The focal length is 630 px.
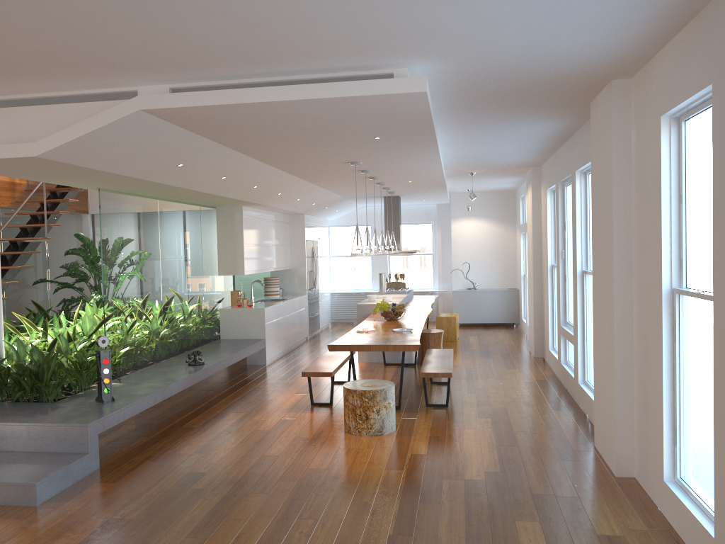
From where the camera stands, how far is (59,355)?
18.5 feet

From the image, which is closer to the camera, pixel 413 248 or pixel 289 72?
pixel 289 72

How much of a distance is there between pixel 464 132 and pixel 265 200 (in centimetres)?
343

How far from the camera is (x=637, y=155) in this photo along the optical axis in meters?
4.10

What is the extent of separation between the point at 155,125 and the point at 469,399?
4.15 metres

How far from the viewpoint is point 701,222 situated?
3.34 metres

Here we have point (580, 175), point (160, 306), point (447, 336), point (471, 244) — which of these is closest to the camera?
point (580, 175)

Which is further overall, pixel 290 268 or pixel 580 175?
pixel 290 268

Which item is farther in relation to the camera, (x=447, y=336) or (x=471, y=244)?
(x=471, y=244)

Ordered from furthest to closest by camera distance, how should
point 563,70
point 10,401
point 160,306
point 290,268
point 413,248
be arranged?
point 413,248, point 290,268, point 160,306, point 10,401, point 563,70

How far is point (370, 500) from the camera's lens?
403 cm

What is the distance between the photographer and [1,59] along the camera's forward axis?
136 inches

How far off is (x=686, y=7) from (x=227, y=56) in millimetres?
2338

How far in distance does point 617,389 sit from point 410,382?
11.3ft

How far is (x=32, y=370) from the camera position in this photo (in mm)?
5392

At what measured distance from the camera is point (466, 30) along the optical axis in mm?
3185

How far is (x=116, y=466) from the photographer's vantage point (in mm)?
4805

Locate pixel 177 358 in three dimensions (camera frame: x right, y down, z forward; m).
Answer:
(-2.21, 1.03, 7.49)

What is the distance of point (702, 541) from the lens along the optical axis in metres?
3.11

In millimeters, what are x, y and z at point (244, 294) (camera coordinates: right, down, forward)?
(-1848, 350, 9845)

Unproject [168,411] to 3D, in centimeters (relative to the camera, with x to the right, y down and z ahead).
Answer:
(-198, 143, 642)

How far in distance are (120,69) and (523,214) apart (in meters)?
9.31

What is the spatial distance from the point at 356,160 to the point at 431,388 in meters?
2.72
